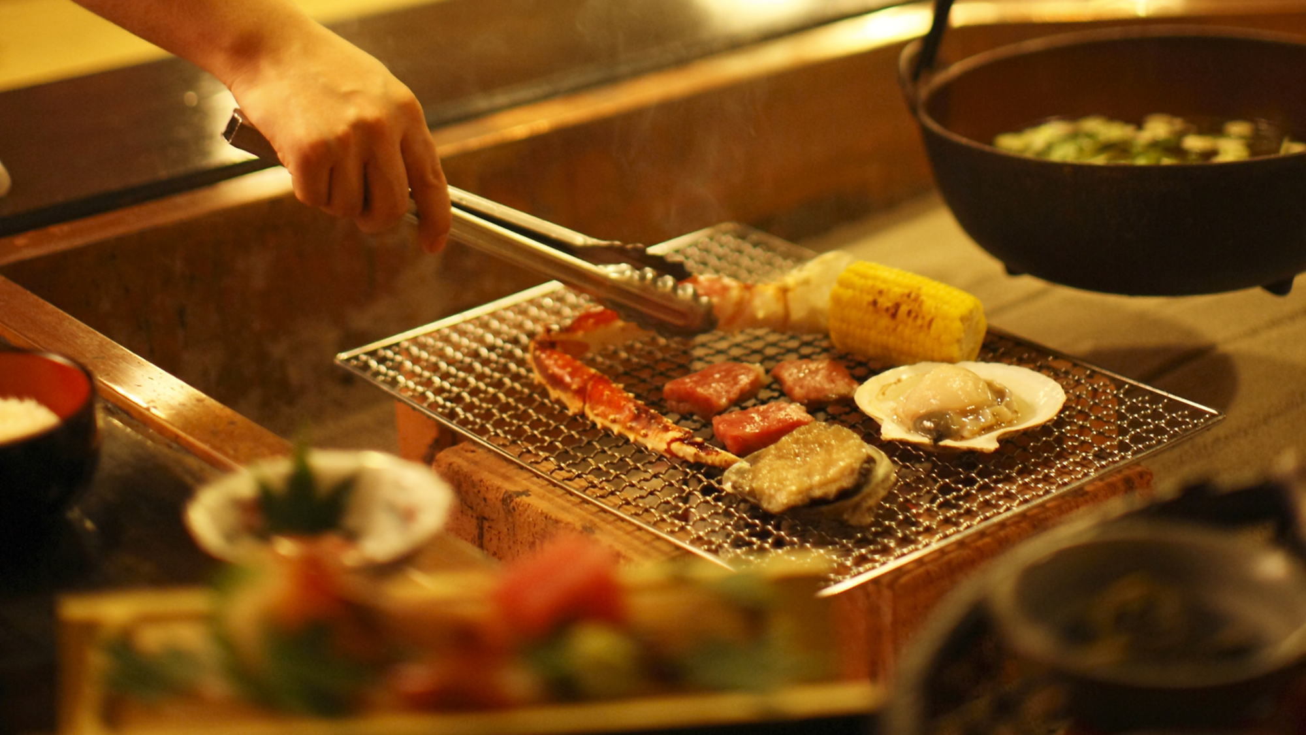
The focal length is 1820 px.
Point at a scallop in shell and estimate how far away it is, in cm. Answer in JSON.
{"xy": [958, 402], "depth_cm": 100.1}
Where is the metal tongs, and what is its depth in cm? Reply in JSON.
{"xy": [559, 255], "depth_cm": 94.8}
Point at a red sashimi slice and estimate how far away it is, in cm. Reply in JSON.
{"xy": [560, 587], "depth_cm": 61.5}
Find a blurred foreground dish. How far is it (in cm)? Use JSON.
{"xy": [440, 637], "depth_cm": 62.0}
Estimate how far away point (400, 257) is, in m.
1.324
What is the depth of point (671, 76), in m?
1.427
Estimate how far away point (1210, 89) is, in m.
1.312
